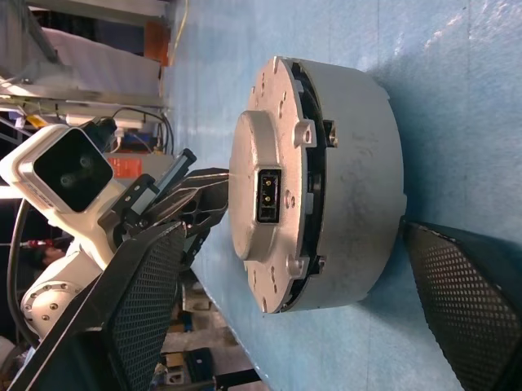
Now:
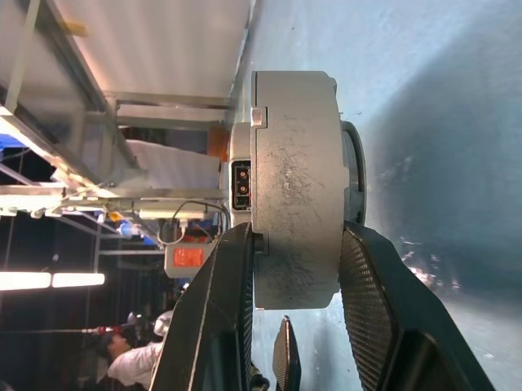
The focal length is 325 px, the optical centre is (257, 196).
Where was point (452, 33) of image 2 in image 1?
out of view
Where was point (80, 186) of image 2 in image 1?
out of view
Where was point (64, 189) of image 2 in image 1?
out of view
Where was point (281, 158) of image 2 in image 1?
moved
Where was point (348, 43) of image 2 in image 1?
out of view
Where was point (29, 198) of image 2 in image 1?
out of view
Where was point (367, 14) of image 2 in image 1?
out of view
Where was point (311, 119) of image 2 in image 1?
moved
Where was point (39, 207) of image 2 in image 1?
out of view
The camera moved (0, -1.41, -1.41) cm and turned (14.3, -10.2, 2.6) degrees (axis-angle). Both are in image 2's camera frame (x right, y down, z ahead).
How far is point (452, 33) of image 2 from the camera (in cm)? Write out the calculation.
In image 1: out of view, so can't triangulate
Depth by eye ≈ 12.1 cm
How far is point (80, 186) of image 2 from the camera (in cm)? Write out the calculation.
In image 1: out of view, so can't triangulate
Depth by eye ≈ 93.6 cm
